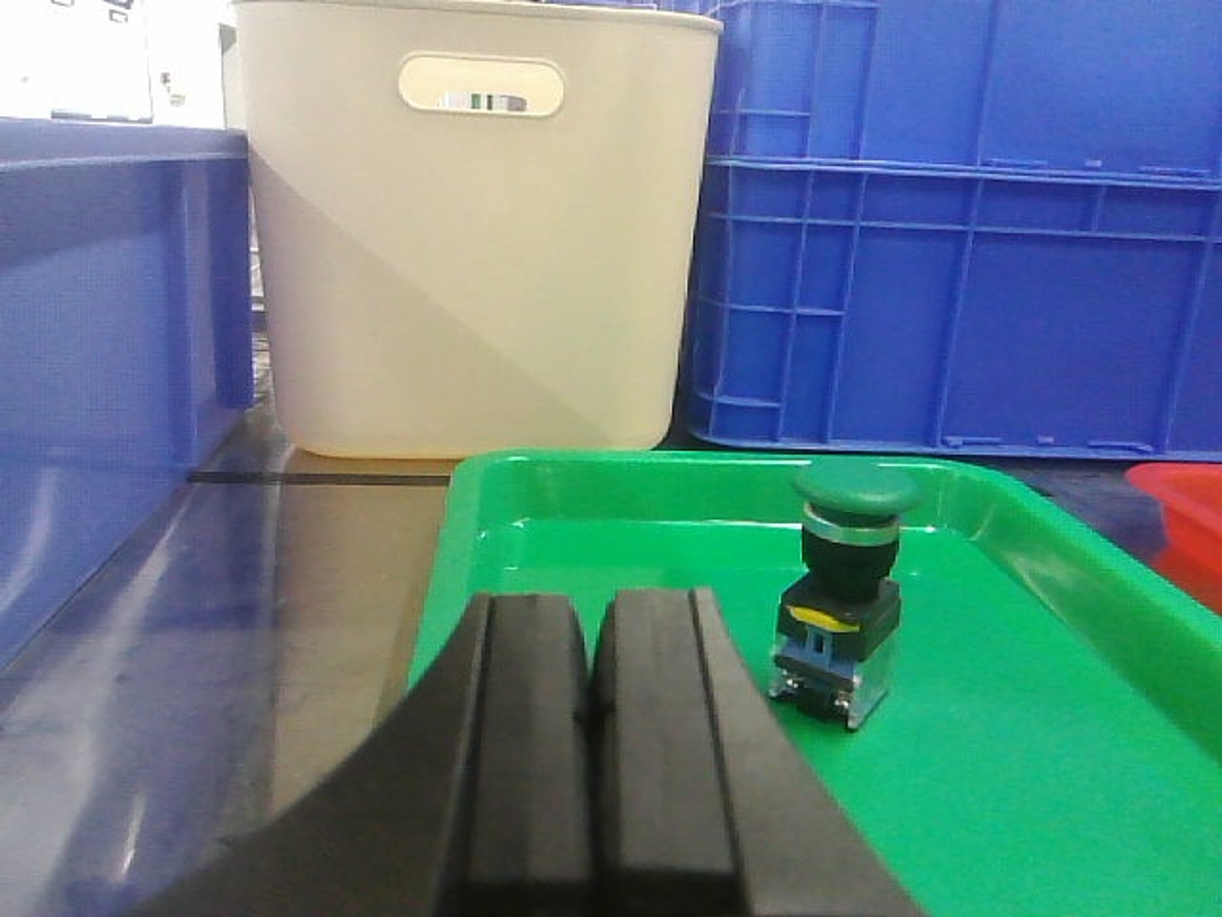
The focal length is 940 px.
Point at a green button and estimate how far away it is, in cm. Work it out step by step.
Position in the image: (854, 486)
Edges: (797, 477), (920, 495)
Size in the image = sqrt((920 - 797)^2 + (495 - 477)^2) = 124 px
Real size: about 3.6 cm
Depth = focal length * real size / size in the image = 940 * 3.6 / 124 = 27.3 cm
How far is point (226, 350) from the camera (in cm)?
51.3
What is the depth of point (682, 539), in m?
0.430
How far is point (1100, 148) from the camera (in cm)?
52.1
